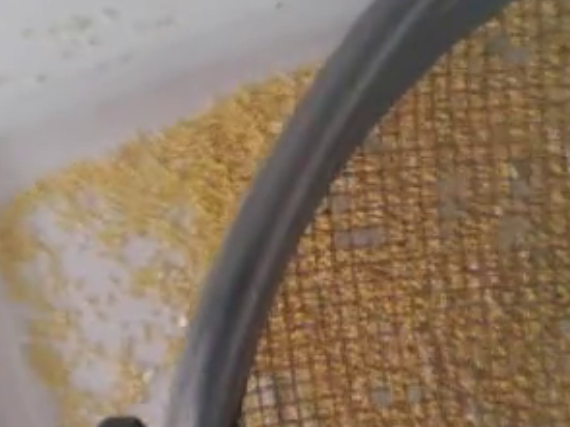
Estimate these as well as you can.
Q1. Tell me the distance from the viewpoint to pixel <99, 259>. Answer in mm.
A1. Around 219 millimetres

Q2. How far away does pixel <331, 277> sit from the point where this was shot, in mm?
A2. Around 218 millimetres

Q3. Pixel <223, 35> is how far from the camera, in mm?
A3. Around 225 millimetres

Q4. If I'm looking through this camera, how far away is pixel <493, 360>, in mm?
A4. Around 221 millimetres

